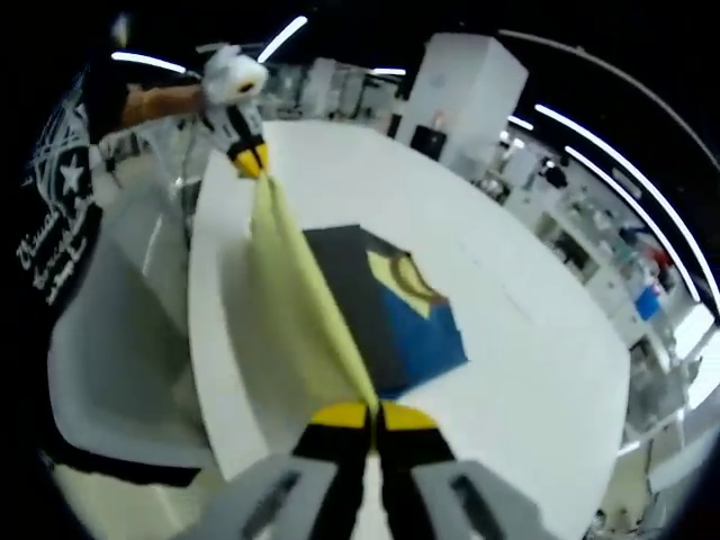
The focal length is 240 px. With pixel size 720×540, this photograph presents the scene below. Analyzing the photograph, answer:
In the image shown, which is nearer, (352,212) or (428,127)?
(352,212)

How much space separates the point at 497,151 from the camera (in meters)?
2.106

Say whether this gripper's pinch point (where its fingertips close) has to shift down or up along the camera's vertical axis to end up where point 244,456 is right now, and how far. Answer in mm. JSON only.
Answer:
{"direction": "down", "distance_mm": 114}

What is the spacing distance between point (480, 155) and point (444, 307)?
2.797m

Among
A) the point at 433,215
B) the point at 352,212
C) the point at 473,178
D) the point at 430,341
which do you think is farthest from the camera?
the point at 473,178

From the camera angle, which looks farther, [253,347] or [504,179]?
[504,179]

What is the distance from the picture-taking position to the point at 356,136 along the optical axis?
115.3 cm

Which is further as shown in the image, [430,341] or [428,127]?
[428,127]

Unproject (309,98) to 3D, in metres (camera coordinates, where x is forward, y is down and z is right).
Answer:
(3.935, -4.323, -1.337)

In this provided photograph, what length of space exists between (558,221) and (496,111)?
70.29 inches

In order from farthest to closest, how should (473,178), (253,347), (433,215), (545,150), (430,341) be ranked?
(545,150)
(473,178)
(433,215)
(430,341)
(253,347)

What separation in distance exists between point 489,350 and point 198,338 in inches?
16.84

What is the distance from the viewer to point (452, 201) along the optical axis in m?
0.744

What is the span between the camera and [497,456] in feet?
0.695

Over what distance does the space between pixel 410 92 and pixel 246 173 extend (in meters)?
3.574

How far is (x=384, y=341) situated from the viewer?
0.292 meters

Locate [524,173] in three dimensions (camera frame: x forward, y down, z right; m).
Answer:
(1.767, -1.147, 1.541)

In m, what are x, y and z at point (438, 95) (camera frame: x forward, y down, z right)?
(2.197, -2.519, 0.894)

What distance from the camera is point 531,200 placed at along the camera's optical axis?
1.797 m

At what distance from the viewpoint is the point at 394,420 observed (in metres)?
0.092

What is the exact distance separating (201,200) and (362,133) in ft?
3.947

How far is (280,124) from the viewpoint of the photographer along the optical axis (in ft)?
3.824

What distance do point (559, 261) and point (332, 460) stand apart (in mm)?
1074

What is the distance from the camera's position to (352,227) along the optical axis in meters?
0.446

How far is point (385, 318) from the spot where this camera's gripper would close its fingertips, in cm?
19.0

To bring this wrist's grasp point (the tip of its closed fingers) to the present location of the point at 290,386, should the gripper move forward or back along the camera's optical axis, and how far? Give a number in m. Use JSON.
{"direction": "forward", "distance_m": 0.108}

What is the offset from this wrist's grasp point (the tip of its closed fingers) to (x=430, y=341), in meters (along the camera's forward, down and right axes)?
(0.183, 0.016, 0.072)
